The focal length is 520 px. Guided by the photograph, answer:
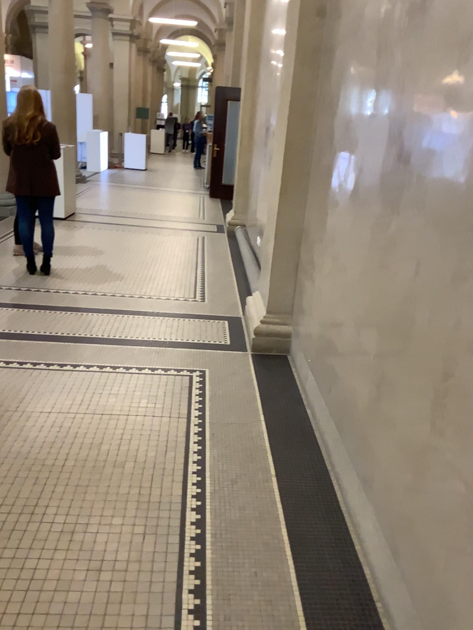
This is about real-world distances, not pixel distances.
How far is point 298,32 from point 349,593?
2982 mm

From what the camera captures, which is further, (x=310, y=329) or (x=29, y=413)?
(x=310, y=329)

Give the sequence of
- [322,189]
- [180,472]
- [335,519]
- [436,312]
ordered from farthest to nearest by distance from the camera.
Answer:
[322,189]
[180,472]
[335,519]
[436,312]

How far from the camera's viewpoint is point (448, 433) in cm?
137

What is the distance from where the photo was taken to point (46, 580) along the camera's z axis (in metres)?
1.76

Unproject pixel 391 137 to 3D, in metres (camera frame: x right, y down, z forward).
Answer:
(0.57, -0.65, 1.94)

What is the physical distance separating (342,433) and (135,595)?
1100mm

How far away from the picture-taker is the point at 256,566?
6.22ft

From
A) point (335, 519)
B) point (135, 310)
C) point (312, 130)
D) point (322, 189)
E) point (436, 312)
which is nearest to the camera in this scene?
point (436, 312)

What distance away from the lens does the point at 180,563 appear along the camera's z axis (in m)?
1.87

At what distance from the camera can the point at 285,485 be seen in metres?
2.34

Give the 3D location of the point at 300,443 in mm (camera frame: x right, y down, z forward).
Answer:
(321, 663, 2664)

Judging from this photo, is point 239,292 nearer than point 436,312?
No

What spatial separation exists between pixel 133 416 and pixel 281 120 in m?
2.03

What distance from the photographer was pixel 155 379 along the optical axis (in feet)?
10.5

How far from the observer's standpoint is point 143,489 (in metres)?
2.23

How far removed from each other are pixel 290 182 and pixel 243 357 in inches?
47.8

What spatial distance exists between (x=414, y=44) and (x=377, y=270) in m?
0.79

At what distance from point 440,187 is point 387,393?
2.41 feet

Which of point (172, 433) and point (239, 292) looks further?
point (239, 292)

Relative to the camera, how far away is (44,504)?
82.5 inches

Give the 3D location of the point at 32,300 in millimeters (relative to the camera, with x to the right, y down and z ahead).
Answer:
(-1703, -107, 4328)

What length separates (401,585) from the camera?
1631 mm
